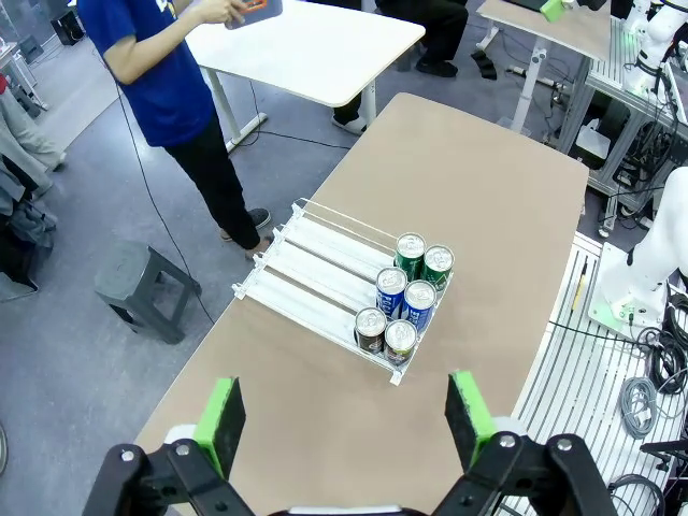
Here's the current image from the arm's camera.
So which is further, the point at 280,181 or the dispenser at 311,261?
the point at 280,181

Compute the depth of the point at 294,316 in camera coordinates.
75.4 centimeters

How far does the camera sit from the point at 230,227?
164.4 centimeters

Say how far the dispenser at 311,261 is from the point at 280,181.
143.6 centimeters

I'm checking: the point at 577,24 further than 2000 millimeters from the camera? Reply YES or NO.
NO

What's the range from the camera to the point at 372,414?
66.0 centimeters

